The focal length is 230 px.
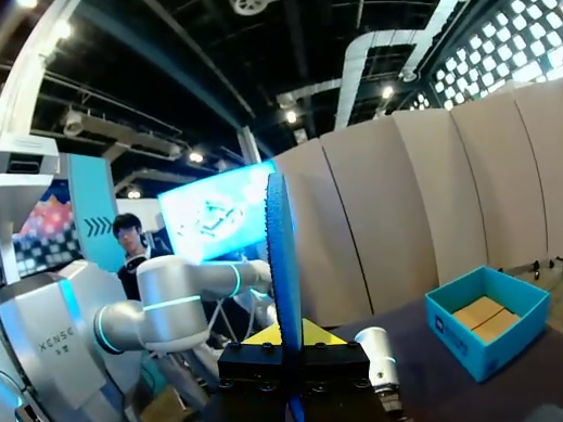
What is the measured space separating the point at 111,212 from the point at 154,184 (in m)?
3.84

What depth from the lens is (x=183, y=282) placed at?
381 millimetres

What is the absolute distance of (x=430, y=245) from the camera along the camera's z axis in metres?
1.63

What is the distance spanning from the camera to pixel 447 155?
1643 millimetres

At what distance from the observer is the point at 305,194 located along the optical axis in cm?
201.0

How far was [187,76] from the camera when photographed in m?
3.72

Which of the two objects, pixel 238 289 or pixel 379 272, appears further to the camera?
pixel 379 272

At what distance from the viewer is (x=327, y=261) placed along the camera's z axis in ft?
6.51

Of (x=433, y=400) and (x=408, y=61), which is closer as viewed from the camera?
(x=433, y=400)

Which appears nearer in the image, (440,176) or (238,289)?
(238,289)

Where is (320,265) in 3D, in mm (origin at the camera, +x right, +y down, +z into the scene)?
(354, 490, 2011)

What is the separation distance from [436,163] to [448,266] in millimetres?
926

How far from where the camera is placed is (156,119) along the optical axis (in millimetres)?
4190

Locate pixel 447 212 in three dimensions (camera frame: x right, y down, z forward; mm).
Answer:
(1439, -32, 1617)

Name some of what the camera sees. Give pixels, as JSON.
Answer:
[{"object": "insole", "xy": [283, 284]}]

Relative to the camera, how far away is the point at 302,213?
2.03m

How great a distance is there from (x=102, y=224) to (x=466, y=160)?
3.80 m

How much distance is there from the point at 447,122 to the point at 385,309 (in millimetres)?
1917
